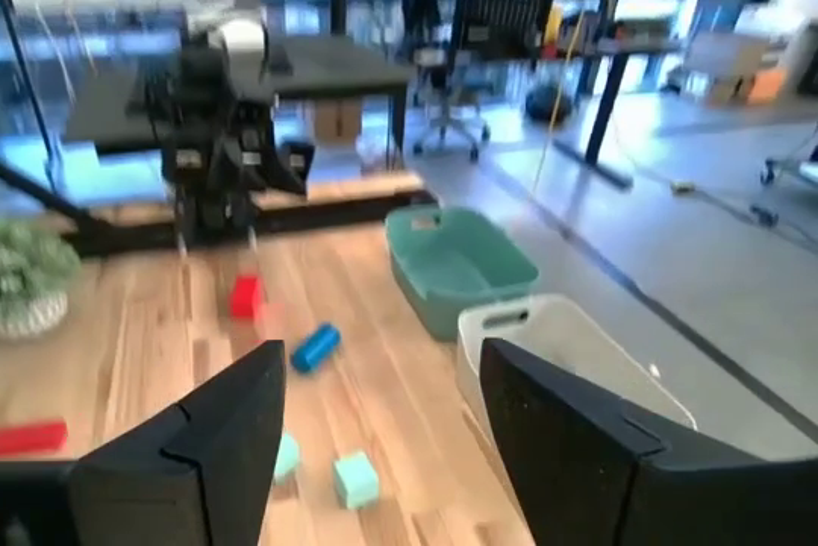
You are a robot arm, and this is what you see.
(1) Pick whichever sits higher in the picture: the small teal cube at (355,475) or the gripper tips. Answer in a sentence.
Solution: In the picture, the gripper tips appear higher than the small teal cube at (355,475).
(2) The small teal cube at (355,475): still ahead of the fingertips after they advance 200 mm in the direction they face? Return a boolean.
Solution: true
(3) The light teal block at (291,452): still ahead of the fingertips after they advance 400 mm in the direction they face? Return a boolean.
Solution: false
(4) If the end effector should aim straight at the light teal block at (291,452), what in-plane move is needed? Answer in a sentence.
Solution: Shift it 57 mm left and 250 mm down.
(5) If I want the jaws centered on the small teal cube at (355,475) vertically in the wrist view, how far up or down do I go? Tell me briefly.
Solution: Around 252 mm down, I think.
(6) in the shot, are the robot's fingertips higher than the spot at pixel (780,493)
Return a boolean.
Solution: True.
